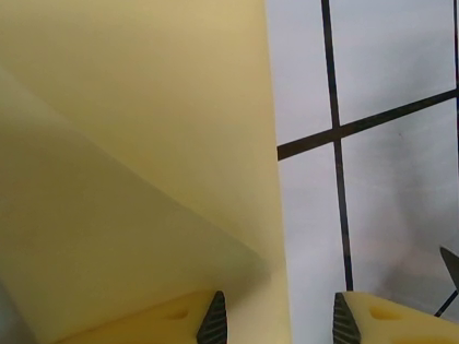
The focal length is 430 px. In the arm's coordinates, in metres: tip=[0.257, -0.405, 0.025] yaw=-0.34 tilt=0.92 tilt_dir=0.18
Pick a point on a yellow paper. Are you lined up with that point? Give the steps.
Yellow paper: at (102, 128)
Where the gripper would land if it went straight down: (230, 292)
Offset right in the image ≈ -0.032 m
Offset up in the image ≈ 0.040 m
Image right, in the arm's axes = (cos(yaw), sin(yaw)) = (cos(-0.34), sin(-0.34)) = (0.943, -0.333)
Image up, in the arm's axes = (-sin(yaw), cos(yaw)) = (0.333, 0.943)
Move = offset right × image right + offset up × image up = -0.032 × (0.943, -0.333) + 0.040 × (0.333, 0.943) = (-0.017, 0.048) m
New position = tip + move = (0.257, -0.405) + (-0.017, 0.048) = (0.240, -0.357) m
Length of the move = √((-0.017)² + 0.048²) = 0.051 m
Lined up (within 0.02 m)? 0.051 ≥ 0.02, so no
